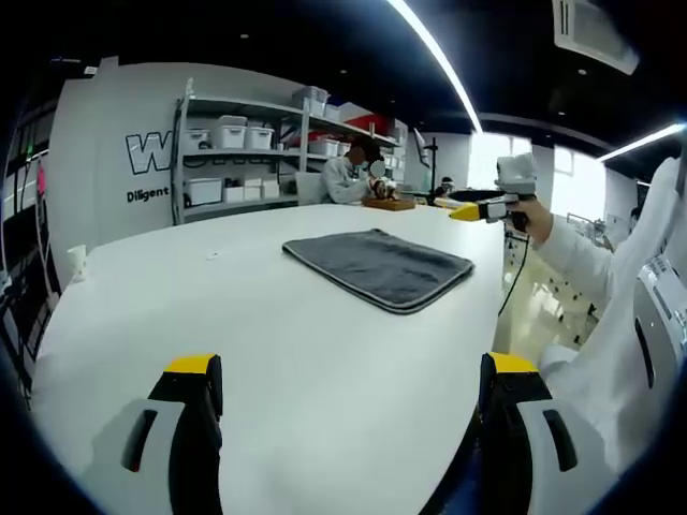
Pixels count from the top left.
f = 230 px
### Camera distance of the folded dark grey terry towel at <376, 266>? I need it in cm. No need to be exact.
approximately 45 centimeters

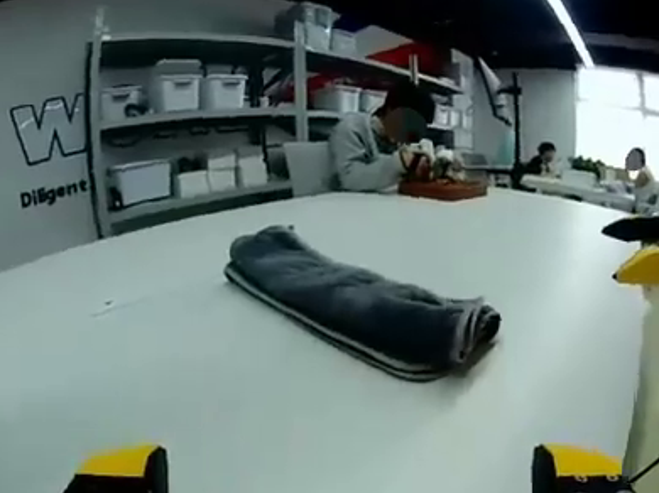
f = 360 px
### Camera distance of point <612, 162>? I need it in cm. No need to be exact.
approximately 431 centimeters

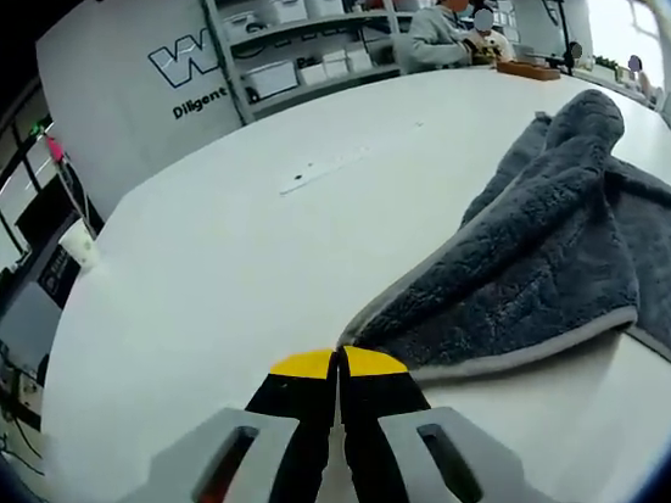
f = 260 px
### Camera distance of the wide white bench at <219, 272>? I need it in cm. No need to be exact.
approximately 22 centimeters

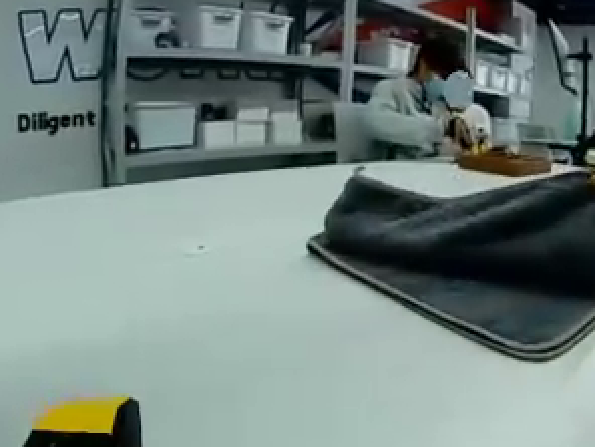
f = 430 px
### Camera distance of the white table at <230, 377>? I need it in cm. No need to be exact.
approximately 31 centimeters

